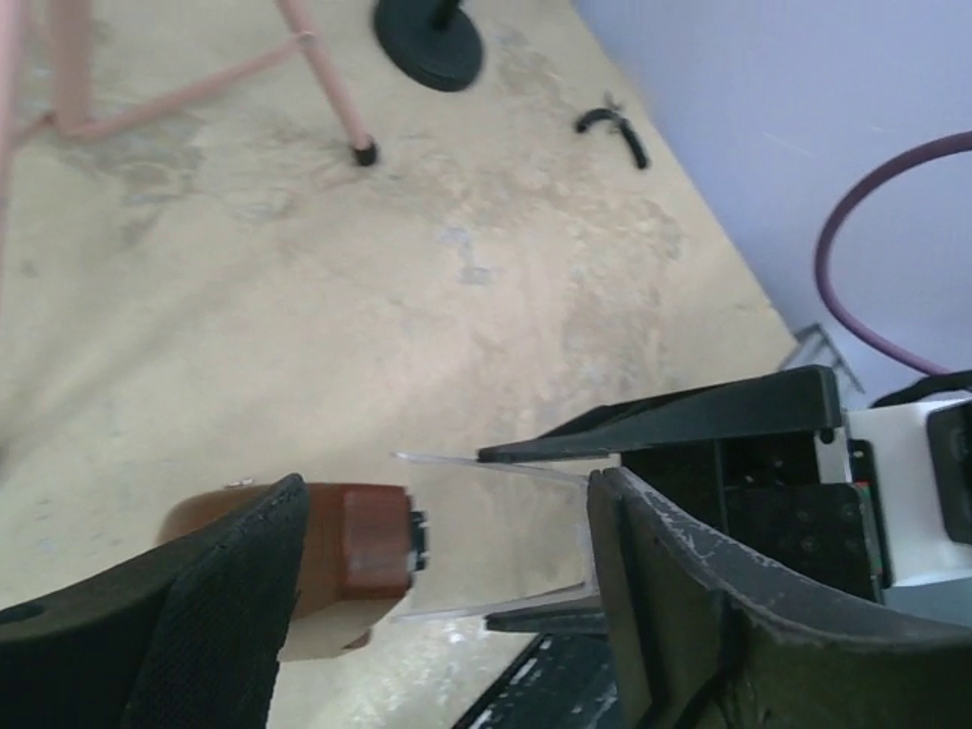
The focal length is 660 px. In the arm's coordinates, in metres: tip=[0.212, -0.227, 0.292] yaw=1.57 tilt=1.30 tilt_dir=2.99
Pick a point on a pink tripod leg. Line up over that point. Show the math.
Pink tripod leg: at (2, 29)
Going straight down, the gripper lands at: (341, 539)
Offset right in the picture ≈ -0.137 m
Offset up in the picture ≈ 0.161 m
Picture right, in the arm's axes = (cos(yaw), sin(yaw)) = (cos(1.57), sin(1.57)) = (0.001, 1.000)
Picture up, in the arm's axes = (-sin(yaw), cos(yaw)) = (-1.000, 0.001)
Move = offset right · picture right + offset up · picture up = -0.137 · (0.001, 1.000) + 0.161 · (-1.000, 0.001) = (-0.161, -0.137) m
New position = tip + move = (0.212, -0.227) + (-0.161, -0.137) = (0.051, -0.364) m
Length of the move = √((-0.161)² + (-0.137)²) = 0.211 m
Already lined up (within 0.02 m)? 0.211 ≥ 0.02, so no
